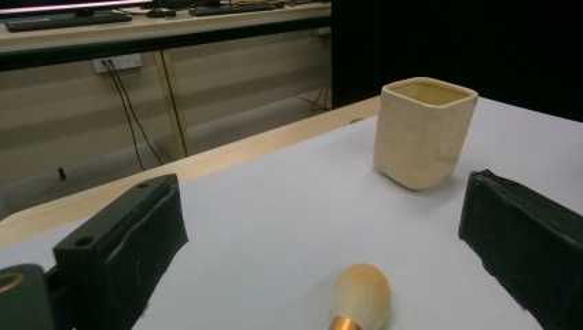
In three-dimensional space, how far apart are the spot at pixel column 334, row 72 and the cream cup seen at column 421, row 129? 122.6 centimetres
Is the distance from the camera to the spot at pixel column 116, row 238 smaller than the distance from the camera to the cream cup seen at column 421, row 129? Yes
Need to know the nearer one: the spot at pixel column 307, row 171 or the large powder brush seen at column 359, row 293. The large powder brush seen at column 359, row 293
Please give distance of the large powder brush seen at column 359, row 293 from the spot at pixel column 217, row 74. 144.3 centimetres
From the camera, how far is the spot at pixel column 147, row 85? 129.3 centimetres
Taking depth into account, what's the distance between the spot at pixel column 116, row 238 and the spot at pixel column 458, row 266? 28.1 centimetres
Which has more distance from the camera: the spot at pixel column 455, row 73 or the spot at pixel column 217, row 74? The spot at pixel column 217, row 74
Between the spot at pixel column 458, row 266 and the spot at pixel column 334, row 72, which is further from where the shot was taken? The spot at pixel column 334, row 72
